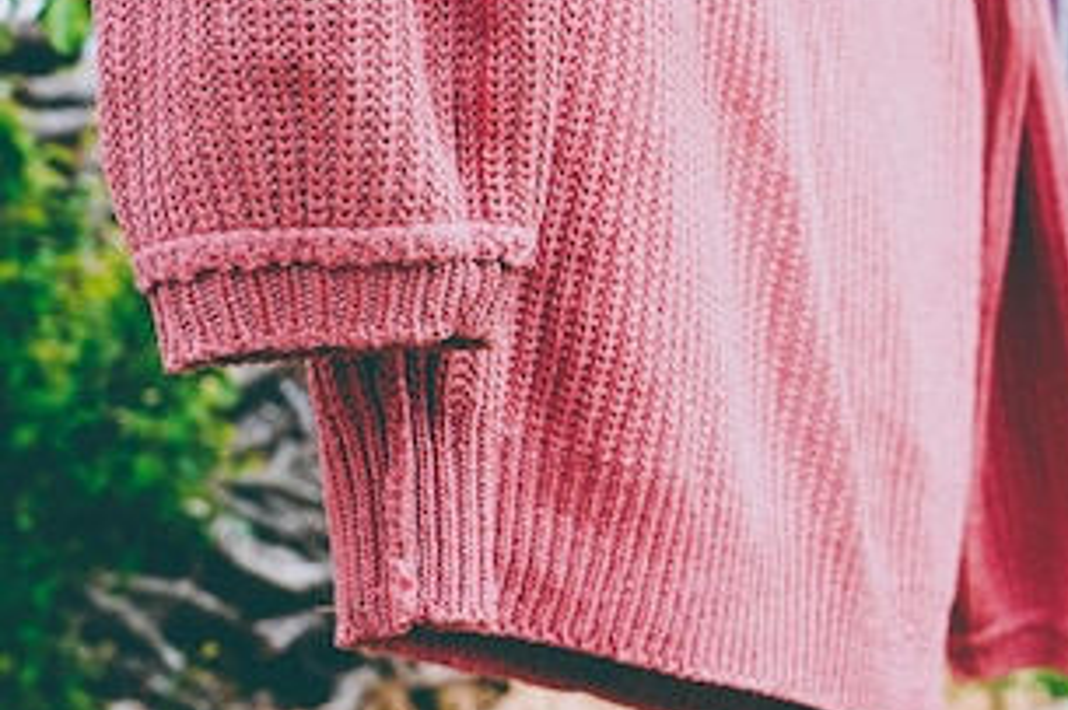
**Question:** Judge whether the ribbed hem at column 590, row 575 lies more than 47 centimetres away from the camera. Yes or no?
**Answer:** Yes

**Question:** Which is closer to the camera if you compare the sweater cuff at column 323, row 309 and the sweater sleeve at column 1038, row 323?
**Answer:** The sweater cuff, by the look of it.

**Question:** how far apart the ribbed hem at column 590, row 575 and the point at column 99, row 480
**Answer:** ~82.3 centimetres

**Question:** Okay, how far behind the point at column 323, row 190 does the point at column 99, row 480 sit?
**Answer:** Depth difference is 83.7 centimetres.

**Question:** Which of these is closer to the viewer: the point at column 656, row 396 or the point at column 236, row 1?
**Answer:** Pretty sure it's the point at column 236, row 1.

